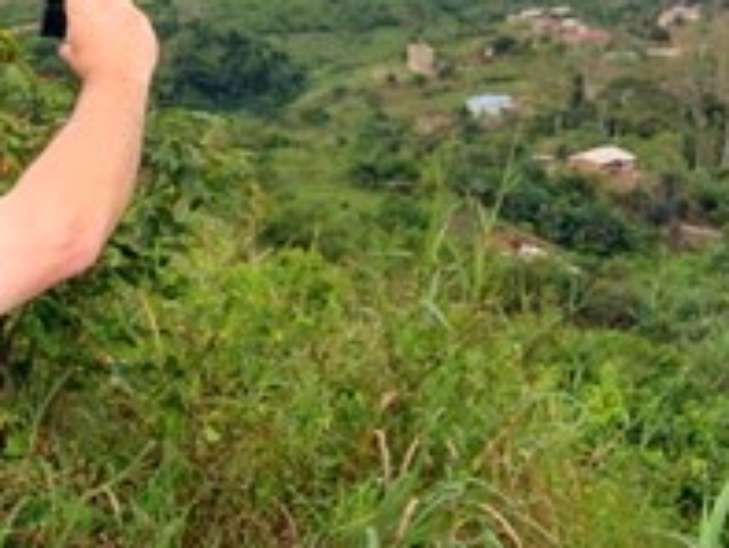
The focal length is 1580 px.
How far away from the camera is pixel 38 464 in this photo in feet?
6.95

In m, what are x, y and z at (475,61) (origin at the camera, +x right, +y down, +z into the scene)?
(1.66, -3.14, 23.52)

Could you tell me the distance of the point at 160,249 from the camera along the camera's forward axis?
226cm

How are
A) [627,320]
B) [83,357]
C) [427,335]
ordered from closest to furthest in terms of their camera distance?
1. [83,357]
2. [427,335]
3. [627,320]

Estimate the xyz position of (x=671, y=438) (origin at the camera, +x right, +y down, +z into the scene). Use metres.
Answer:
(0.88, 0.47, 4.48)

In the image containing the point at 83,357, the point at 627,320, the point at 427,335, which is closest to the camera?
the point at 83,357

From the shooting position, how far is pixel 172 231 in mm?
2258

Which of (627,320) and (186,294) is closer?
(186,294)

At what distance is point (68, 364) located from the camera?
7.27 feet

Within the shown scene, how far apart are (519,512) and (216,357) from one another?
53cm

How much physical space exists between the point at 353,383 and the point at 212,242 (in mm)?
765

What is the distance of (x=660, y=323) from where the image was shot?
6883 mm

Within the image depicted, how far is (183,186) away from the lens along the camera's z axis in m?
2.24

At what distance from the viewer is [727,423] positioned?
465 centimetres

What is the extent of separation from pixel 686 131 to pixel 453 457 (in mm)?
14951

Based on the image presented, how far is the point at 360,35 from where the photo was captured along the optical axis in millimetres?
23655

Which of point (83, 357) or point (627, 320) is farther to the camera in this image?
point (627, 320)

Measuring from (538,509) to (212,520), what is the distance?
55 centimetres

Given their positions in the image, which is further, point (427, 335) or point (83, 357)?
point (427, 335)

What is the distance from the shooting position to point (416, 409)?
2.49m

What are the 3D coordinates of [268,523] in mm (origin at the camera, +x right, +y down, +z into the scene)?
(-134, 350, 2215)

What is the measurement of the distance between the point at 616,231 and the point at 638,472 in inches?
273

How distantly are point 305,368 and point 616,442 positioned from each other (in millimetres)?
1035
